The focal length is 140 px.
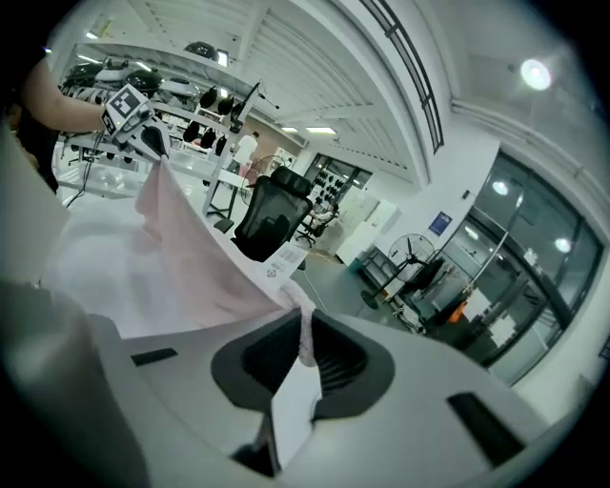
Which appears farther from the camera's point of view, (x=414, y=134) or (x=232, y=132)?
(x=414, y=134)

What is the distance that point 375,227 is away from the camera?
109.77 inches

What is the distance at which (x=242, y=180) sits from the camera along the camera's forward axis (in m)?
2.307

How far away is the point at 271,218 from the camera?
3.797ft

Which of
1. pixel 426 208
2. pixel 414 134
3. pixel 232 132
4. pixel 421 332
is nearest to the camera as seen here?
pixel 232 132

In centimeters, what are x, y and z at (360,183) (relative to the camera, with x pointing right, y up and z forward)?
(158.0, 170.0, 392.5)

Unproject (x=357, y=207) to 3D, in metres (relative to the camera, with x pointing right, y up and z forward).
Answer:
(1.156, 0.771, 3.124)

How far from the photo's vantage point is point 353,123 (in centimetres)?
233.6

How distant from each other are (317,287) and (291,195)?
4.432 feet

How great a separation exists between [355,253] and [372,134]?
2461mm

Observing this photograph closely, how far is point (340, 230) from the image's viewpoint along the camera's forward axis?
3.324 m

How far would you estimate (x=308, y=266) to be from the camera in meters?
2.341

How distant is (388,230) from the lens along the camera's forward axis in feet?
9.402

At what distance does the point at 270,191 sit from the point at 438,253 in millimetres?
2960

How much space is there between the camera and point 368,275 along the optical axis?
289.4 cm

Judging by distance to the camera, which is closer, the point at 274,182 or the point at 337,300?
the point at 274,182

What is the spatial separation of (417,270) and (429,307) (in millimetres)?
804
